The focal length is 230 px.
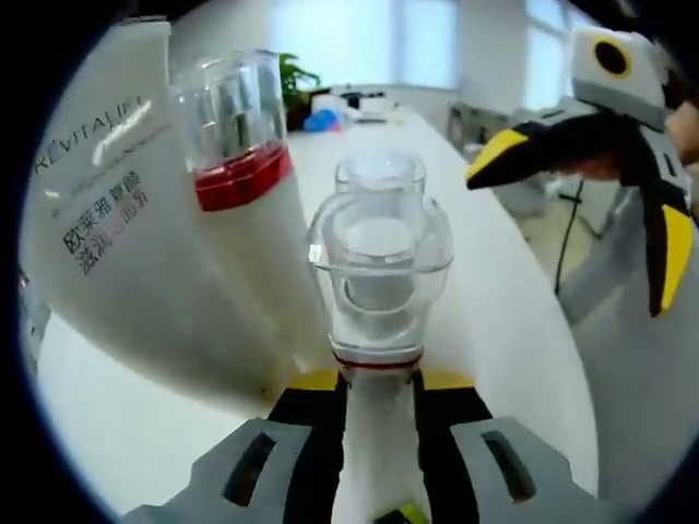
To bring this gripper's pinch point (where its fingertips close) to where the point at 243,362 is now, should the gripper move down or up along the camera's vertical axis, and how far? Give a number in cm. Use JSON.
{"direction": "up", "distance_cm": 1.9}

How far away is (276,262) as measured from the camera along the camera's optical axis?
0.254ft

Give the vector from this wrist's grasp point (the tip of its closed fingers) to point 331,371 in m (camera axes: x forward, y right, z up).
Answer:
(-0.024, -0.016, 0.002)

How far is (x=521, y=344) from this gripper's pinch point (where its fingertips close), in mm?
120

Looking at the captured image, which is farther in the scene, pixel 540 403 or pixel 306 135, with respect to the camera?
pixel 306 135

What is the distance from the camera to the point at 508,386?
0.12 meters

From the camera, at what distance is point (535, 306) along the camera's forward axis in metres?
0.17

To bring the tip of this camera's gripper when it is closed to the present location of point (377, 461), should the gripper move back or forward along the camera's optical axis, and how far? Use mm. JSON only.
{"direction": "back", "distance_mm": 27}

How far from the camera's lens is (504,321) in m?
0.16

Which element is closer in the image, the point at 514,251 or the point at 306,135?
the point at 514,251

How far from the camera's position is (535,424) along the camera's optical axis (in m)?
0.10

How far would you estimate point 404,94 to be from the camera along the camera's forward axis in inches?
62.18

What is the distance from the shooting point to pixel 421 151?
452 mm

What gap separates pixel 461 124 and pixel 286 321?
204.1 cm

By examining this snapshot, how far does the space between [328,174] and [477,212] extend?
0.24 meters

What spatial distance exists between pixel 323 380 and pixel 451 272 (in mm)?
148

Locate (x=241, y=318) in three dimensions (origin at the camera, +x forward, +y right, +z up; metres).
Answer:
(0.066, -0.042, -0.016)

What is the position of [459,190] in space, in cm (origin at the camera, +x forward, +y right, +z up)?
(31.6, 13.0, 11.7)

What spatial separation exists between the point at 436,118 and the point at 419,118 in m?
1.22

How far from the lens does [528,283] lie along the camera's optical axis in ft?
0.62

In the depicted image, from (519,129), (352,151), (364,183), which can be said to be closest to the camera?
(364,183)

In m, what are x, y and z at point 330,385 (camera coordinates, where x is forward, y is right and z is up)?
(0.089, -0.018, -0.050)

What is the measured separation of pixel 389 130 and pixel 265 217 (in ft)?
2.27

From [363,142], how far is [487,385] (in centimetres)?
55.5

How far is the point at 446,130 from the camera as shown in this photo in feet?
5.94

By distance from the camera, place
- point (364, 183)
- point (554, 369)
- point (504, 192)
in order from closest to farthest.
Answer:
point (364, 183) < point (554, 369) < point (504, 192)

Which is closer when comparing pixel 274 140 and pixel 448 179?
pixel 274 140
